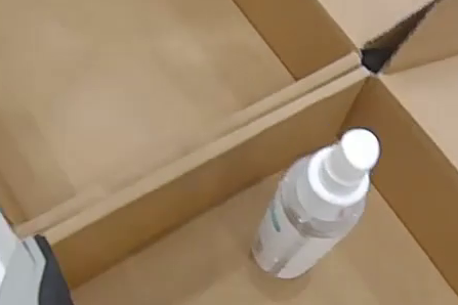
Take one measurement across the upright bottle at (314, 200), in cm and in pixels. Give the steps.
True size: about 4.1 cm
Opposite edges: (278, 182), (358, 222)
Size in the image = sqrt((358 - 278)^2 + (222 - 182)^2) = 89 px
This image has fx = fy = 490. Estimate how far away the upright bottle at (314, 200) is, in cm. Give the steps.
Depth = focal length * true size / size in the image = 490 * 4.1 / 89 = 22.6 cm
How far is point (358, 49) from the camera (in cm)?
28.5
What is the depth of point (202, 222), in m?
0.31
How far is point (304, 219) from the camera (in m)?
0.22
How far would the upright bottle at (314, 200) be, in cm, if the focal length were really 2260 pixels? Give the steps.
Depth = focal length * true size / size in the image = 2260 * 4.1 / 89 = 104.1 cm
